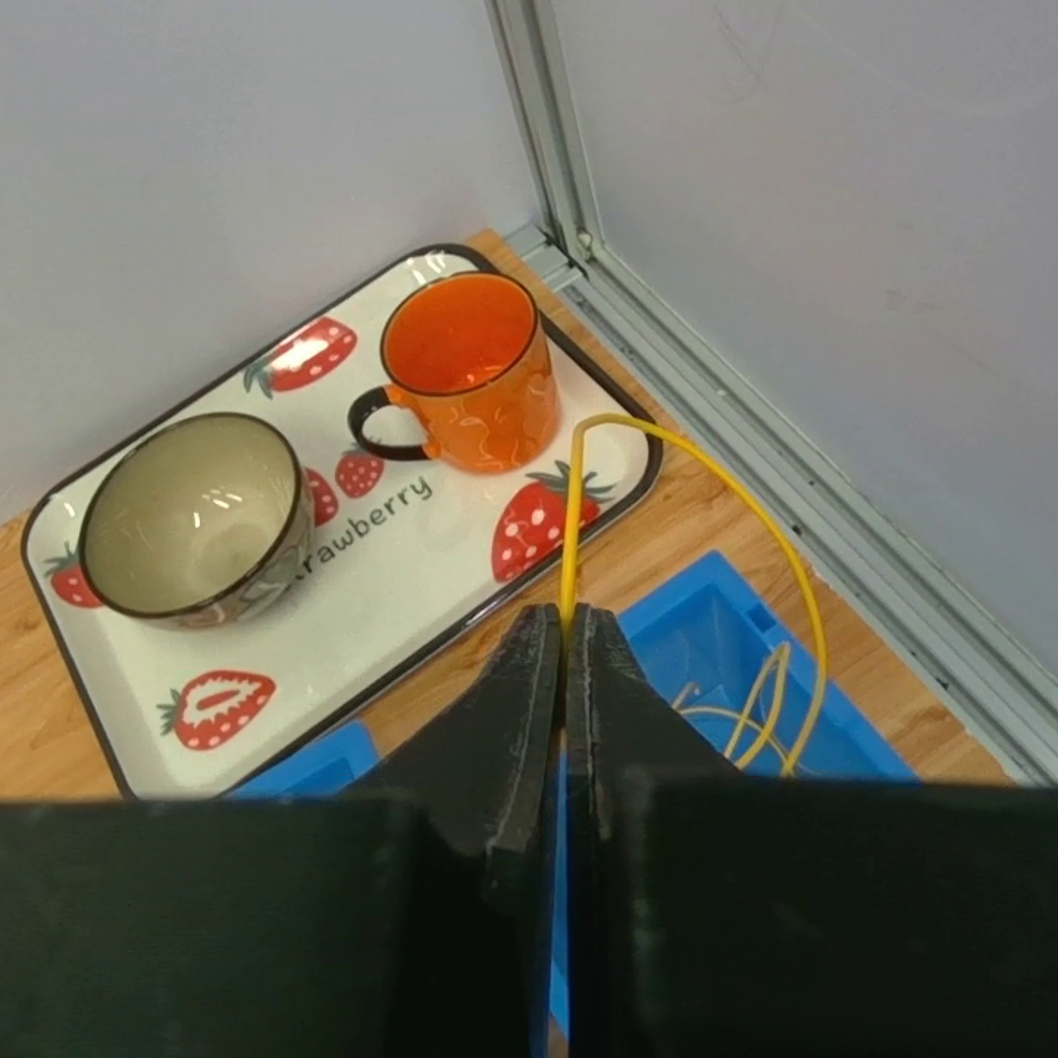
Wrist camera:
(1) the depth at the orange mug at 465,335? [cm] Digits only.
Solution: 54.7
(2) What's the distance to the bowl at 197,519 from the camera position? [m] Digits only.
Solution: 0.556
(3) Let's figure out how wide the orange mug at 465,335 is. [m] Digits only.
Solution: 0.096
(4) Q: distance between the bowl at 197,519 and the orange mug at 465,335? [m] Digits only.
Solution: 0.191
